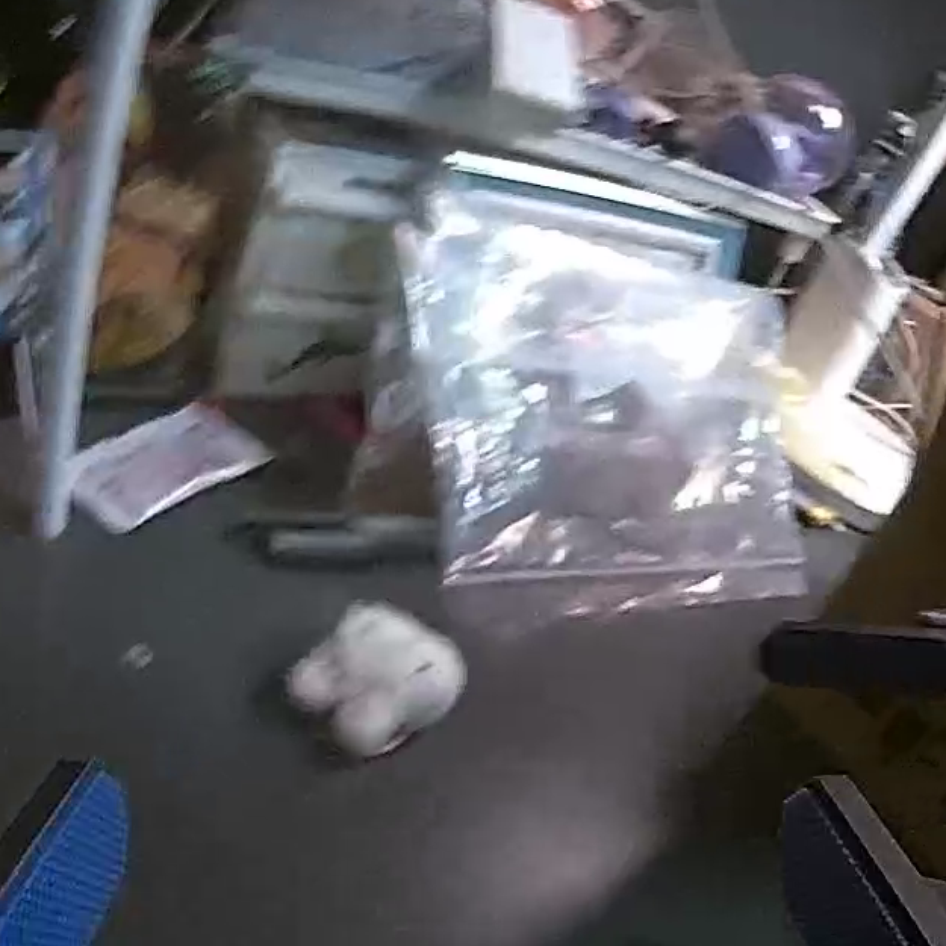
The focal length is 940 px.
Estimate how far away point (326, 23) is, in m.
0.326
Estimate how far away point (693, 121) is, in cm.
45.9
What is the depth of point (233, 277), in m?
0.381
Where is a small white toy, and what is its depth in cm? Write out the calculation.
Position in the image: (380, 681)
Opposite edges: (330, 732), (427, 628)
Size in the image = sqrt((427 - 330)**2 + (732 - 628)**2) = 142 px
True size ~ 4.7 cm
Distance = focal length * true size / size in the image = 940 * 4.7 / 142 = 31.1 cm
